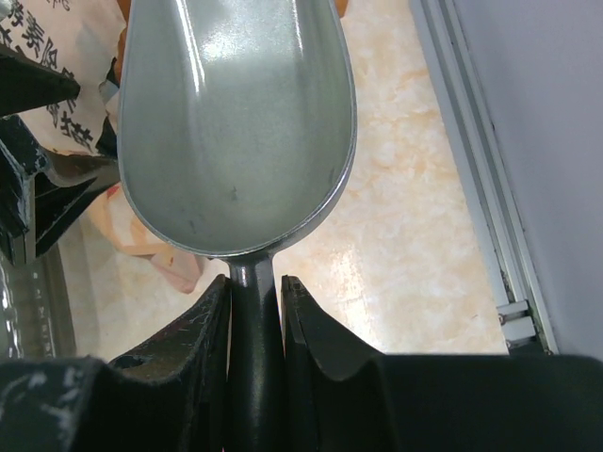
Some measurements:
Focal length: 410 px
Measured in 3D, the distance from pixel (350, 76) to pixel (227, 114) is 5 cm.
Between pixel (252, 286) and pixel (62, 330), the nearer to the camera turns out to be pixel (252, 286).
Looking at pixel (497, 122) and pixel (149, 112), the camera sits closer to pixel (149, 112).
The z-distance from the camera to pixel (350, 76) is 14 cm.
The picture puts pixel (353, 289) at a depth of 46 cm.
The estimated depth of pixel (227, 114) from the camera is 16 cm.
